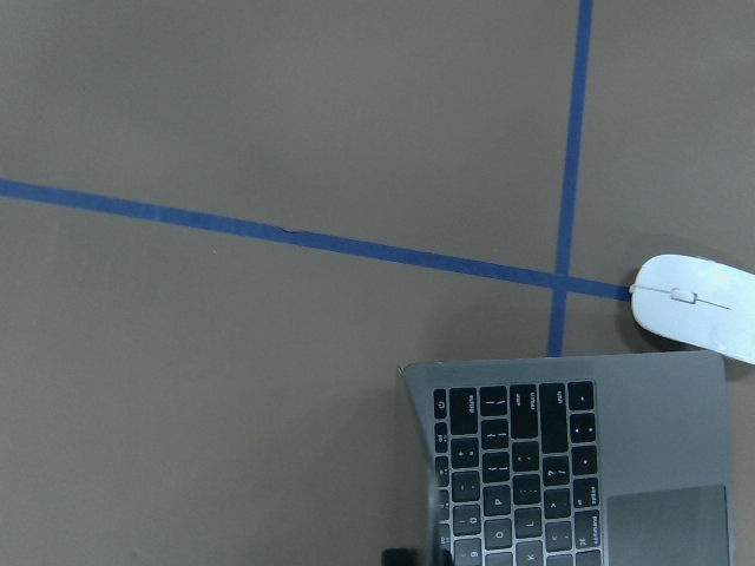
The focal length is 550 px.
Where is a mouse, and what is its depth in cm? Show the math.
Position in the image: (696, 301)
Opposite edges: (686, 342), (712, 260)
Apparent size = sqrt((712 - 686)**2 + (342 - 260)**2) = 86 px
Physical size ~ 6.0 cm
Distance from the camera = focal length * physical size / apparent size = 550 * 6.0 / 86 = 38.4 cm
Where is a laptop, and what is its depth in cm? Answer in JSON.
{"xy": [588, 460], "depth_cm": 29.5}
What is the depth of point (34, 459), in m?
0.31
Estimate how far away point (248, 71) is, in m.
0.35
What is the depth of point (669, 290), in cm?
36.1
